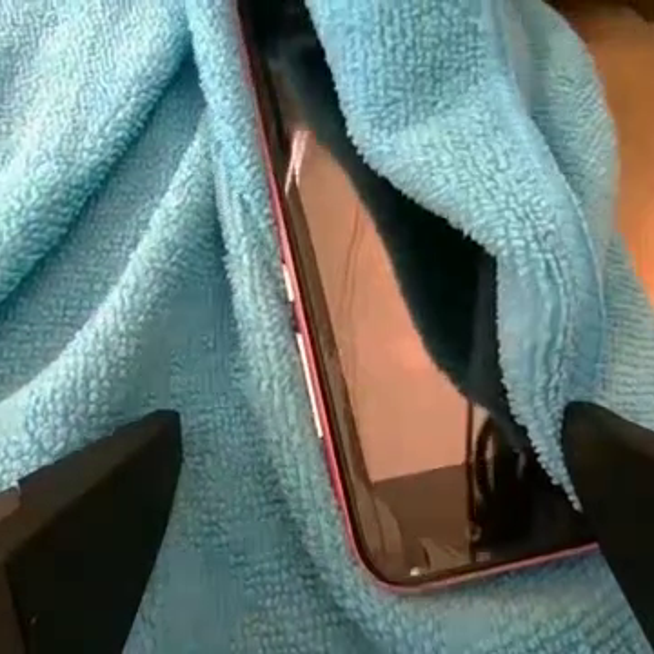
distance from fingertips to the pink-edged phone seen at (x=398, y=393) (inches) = 0.4
